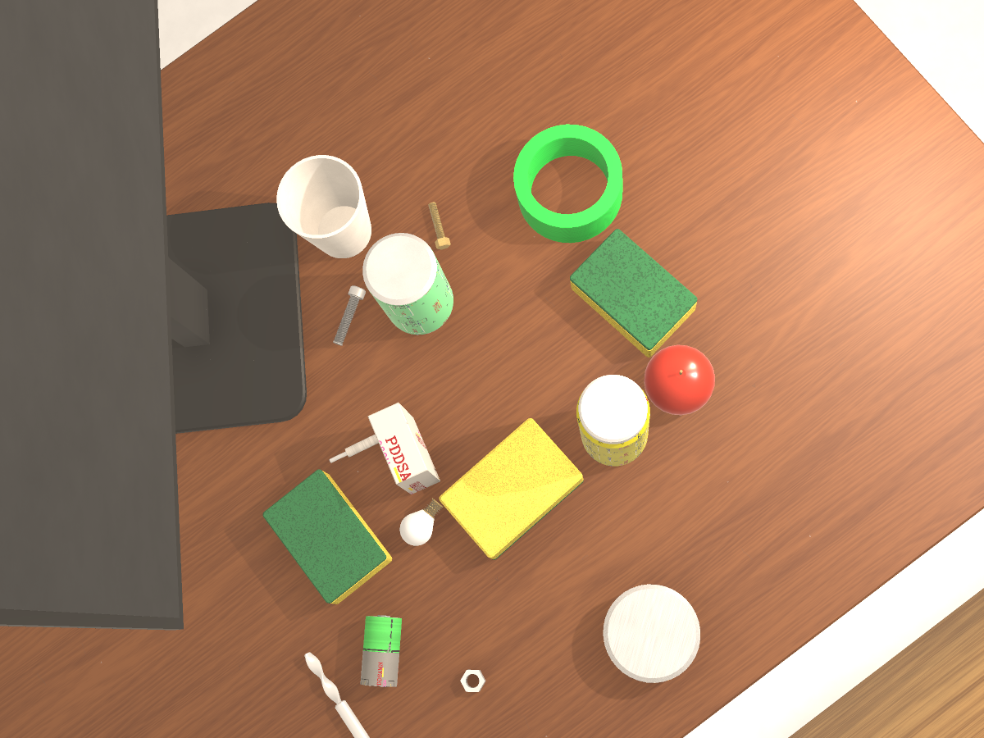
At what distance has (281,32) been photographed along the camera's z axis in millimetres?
1340

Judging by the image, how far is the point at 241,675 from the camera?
3.974ft

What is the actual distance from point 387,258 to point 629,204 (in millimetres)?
260

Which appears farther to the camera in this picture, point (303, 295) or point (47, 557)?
point (303, 295)

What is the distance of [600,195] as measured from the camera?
1.270 m

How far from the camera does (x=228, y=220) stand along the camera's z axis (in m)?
1.293

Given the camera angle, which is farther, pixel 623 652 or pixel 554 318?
pixel 554 318

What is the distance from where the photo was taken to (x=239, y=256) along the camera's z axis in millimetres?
1285

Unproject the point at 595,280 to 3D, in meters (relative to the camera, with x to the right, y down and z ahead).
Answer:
(0.096, -0.083, 1.214)

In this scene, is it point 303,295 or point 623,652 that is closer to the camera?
point 623,652

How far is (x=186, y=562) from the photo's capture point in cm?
123.8

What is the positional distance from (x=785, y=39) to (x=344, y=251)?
18.82 inches

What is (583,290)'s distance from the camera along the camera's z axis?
47.80 inches

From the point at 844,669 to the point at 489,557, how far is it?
990 millimetres

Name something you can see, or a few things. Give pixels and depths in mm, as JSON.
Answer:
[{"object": "bolt", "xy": [348, 313], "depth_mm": 1260}, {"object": "nut", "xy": [466, 684], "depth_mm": 1179}]

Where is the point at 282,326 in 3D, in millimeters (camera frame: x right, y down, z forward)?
(-203, -41, 1265)

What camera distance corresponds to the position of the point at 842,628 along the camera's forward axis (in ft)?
6.484

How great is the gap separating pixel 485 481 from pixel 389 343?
0.567 feet
